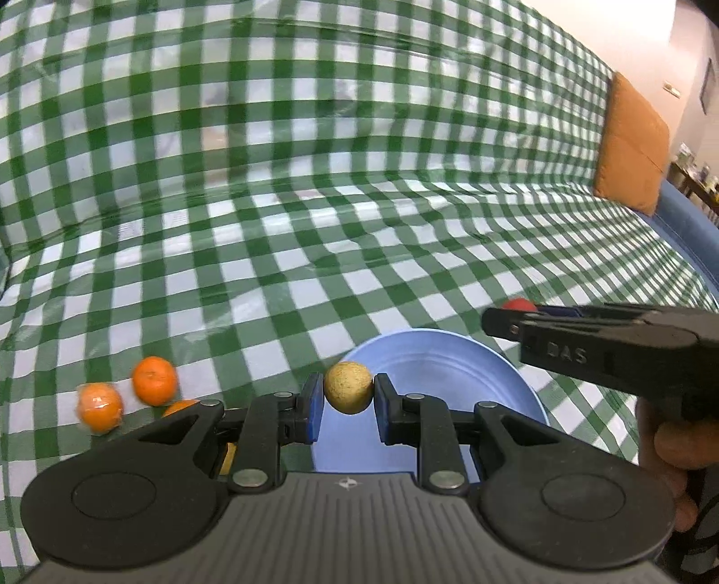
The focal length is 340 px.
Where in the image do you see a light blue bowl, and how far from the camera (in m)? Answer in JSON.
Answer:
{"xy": [450, 373], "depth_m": 0.290}

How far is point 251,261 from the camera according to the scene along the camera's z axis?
1.166 feet

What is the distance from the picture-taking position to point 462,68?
452 mm

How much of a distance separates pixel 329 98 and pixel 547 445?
0.474 m

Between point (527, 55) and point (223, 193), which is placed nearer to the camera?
point (223, 193)

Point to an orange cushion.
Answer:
[632,144]

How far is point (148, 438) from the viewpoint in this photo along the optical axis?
2.61 inches

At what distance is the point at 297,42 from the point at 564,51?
674mm

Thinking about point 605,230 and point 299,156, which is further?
point 605,230

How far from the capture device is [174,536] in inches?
1.56

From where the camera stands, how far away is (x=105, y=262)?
1.016 feet

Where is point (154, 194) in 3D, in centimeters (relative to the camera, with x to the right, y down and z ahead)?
(-25.6, -13.7, 36.7)

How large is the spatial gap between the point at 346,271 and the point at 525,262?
0.911 ft

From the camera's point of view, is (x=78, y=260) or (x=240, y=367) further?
(x=78, y=260)

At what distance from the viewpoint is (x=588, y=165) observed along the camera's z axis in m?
0.750

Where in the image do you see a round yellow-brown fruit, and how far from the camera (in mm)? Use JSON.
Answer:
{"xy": [348, 387], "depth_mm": 134}

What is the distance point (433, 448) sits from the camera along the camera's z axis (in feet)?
0.226

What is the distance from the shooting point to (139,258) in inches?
12.79

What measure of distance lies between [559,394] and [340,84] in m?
0.482

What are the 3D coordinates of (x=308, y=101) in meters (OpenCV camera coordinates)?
(-0.058, -0.272, 0.399)
